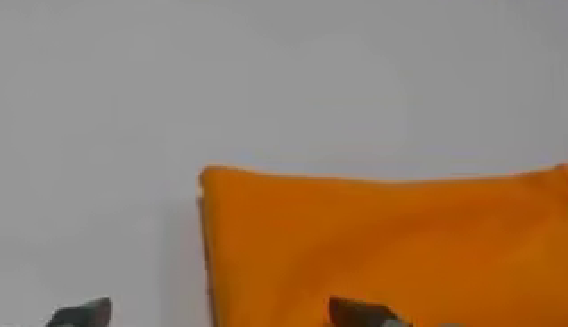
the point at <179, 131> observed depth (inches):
13.5
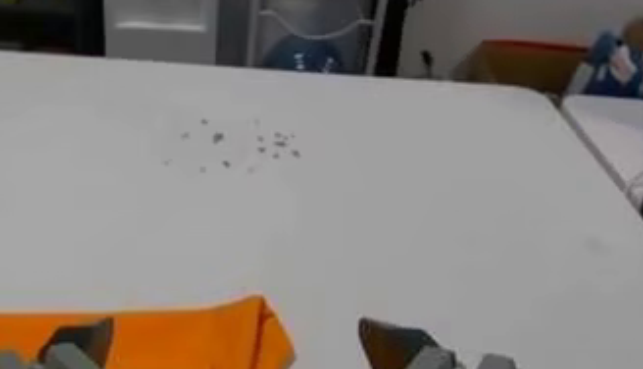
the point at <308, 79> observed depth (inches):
26.8
